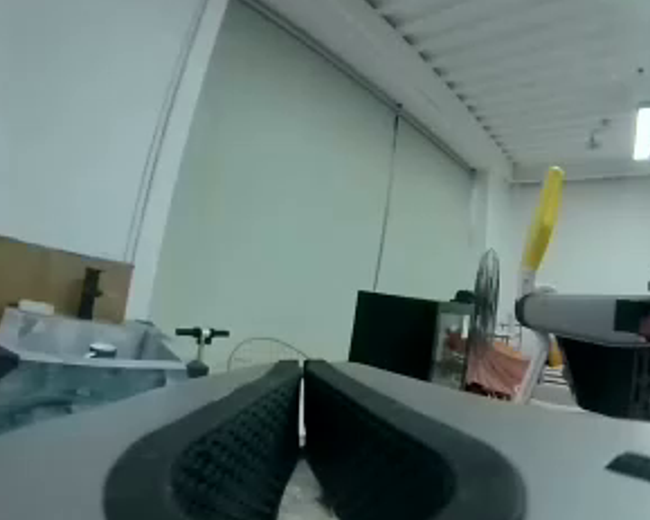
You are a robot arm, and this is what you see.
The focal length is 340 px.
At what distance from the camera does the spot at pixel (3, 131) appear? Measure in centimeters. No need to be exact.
The depth is 79 cm.

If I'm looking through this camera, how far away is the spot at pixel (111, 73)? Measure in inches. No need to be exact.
Maybe 40 in.

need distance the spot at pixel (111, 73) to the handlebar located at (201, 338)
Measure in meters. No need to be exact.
Close to 1.13 m.

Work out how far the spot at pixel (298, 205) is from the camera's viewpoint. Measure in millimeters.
About 2014 mm from the camera.

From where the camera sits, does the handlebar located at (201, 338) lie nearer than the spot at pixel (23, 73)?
no

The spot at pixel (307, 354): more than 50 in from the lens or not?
yes

